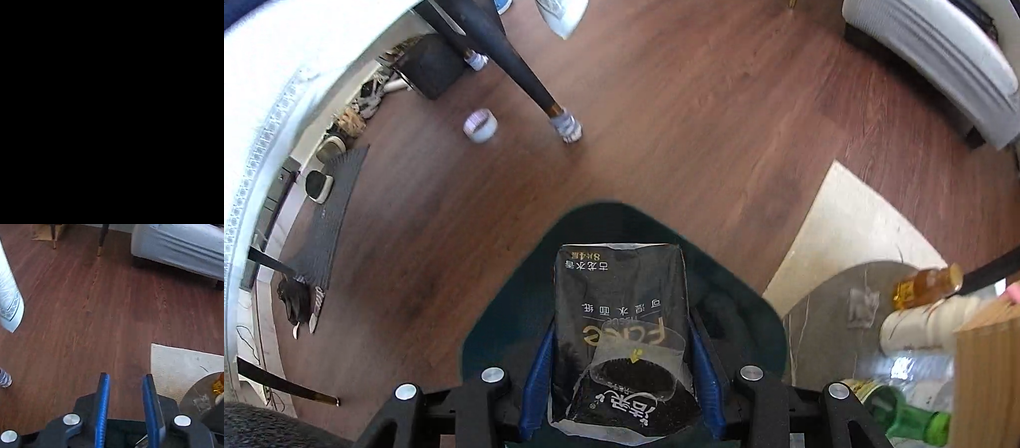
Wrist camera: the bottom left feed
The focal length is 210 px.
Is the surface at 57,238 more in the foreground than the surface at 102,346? No.
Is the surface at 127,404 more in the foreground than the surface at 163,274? Yes.
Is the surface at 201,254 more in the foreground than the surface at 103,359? No.
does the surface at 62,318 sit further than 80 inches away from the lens No.
